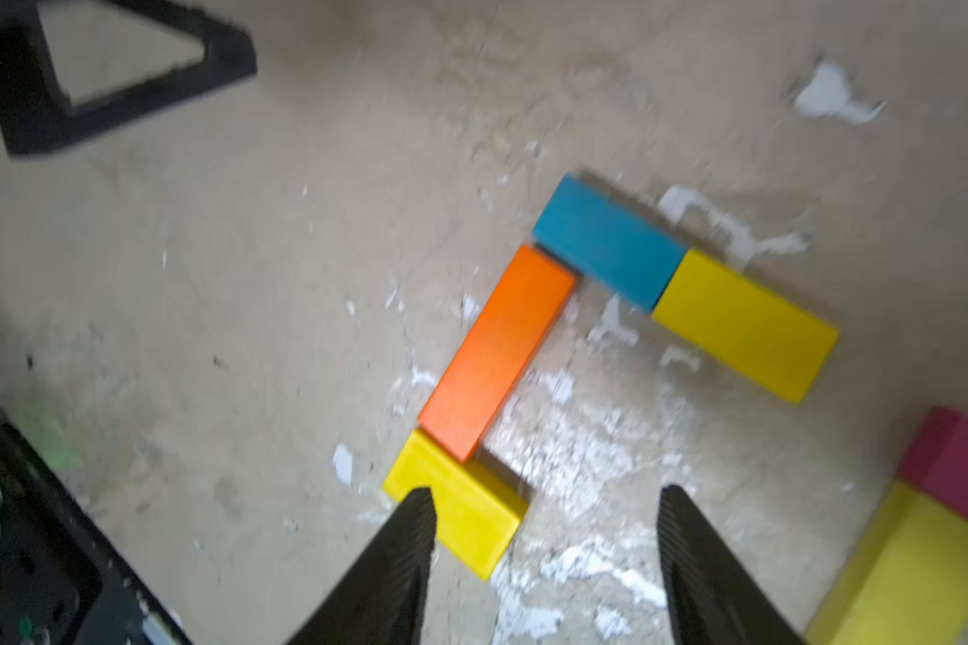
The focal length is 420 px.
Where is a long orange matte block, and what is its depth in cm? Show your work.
Pixel: (497, 353)
Endpoints: (440, 446), (553, 259)
Span in the image = √((553 - 440)² + (446 - 259)²) = 218 px
True span ≈ 9.1 cm
Depth = focal length · true span / span in the image = 420 · 9.1 / 218 = 17.5 cm
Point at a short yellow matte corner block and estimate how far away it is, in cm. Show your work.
Pixel: (458, 501)
Endpoints: (402, 448), (509, 544)
Span in the image = √((509 - 402)² + (544 - 448)²) = 144 px
True span ≈ 6.0 cm
Depth = focal length · true span / span in the image = 420 · 6.0 / 144 = 17.5 cm
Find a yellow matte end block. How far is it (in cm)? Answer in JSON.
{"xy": [744, 323], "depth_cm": 16.0}
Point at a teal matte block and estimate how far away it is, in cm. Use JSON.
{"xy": [609, 243], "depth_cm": 17.5}
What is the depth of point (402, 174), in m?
0.218
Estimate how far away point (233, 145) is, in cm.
24.6
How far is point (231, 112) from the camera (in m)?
0.248
